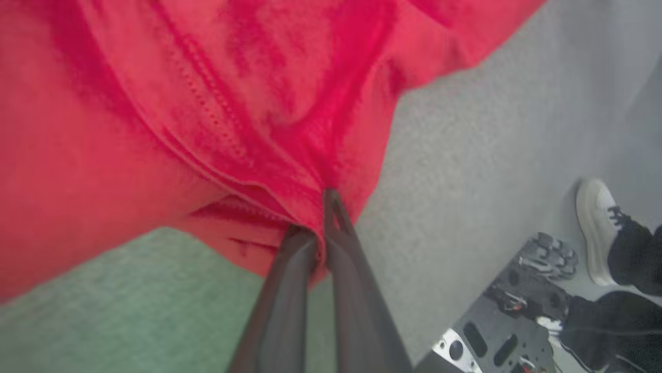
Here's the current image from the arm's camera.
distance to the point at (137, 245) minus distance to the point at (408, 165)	-40 mm.
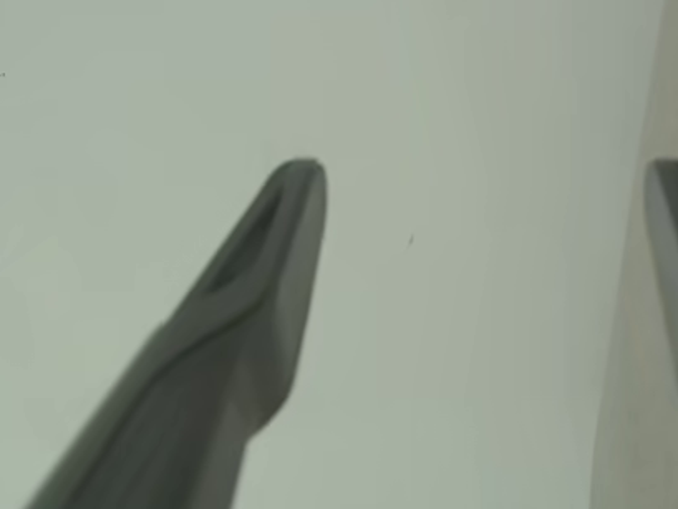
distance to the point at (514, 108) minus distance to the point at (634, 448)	176 mm.
